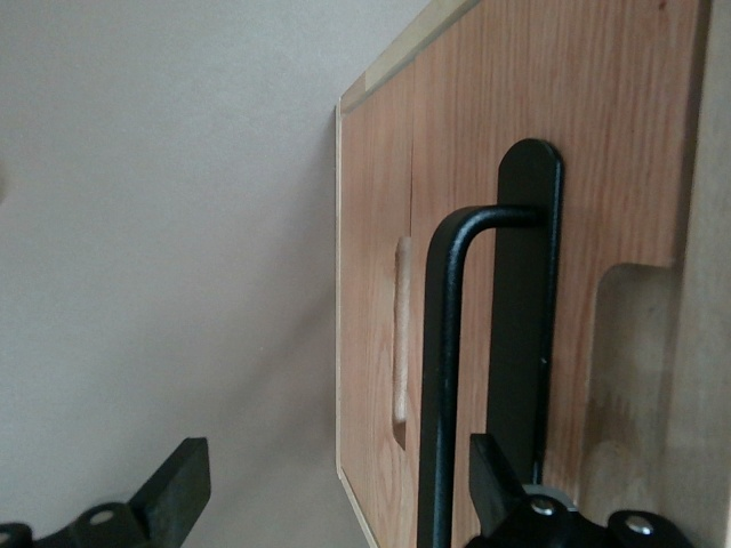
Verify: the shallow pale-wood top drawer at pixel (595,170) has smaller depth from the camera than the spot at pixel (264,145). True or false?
True
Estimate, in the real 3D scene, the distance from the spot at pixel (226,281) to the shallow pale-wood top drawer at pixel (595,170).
About 302mm, straight-line.
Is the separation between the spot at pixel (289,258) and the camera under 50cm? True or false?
True
